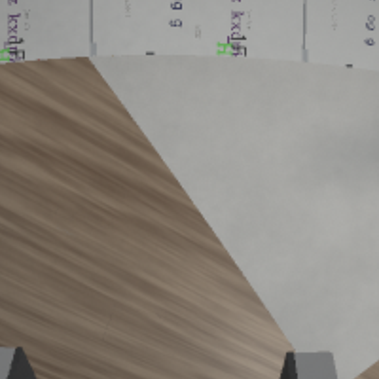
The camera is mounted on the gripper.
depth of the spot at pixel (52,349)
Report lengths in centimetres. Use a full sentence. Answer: Measured from the camera, the spot at pixel (52,349) is 20.9 centimetres away.
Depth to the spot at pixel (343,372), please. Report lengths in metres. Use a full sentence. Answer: The spot at pixel (343,372) is at a depth of 0.248 metres.
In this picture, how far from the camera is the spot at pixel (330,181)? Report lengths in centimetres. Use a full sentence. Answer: From the viewpoint of this photo, the spot at pixel (330,181) is 21.9 centimetres away.
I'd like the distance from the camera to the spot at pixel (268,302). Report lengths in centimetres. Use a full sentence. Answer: The z-distance from the camera to the spot at pixel (268,302) is 22.7 centimetres.
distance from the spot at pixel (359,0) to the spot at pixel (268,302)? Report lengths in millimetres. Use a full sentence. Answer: In the real scene, the spot at pixel (359,0) and the spot at pixel (268,302) are separated by 154 millimetres, point to point.
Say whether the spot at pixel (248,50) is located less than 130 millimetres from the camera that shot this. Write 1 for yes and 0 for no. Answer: 0
